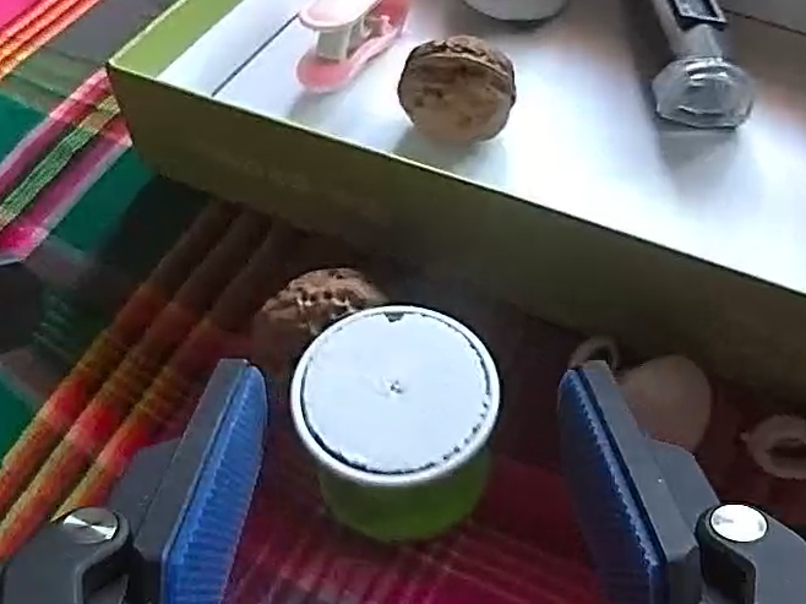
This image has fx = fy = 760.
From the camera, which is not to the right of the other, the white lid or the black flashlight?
the white lid
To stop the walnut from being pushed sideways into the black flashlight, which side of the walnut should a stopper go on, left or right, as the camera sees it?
right
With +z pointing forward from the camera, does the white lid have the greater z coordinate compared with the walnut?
no
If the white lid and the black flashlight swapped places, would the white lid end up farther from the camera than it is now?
yes
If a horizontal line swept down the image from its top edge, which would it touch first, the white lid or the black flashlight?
the black flashlight
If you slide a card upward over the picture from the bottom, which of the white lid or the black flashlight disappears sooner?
the white lid
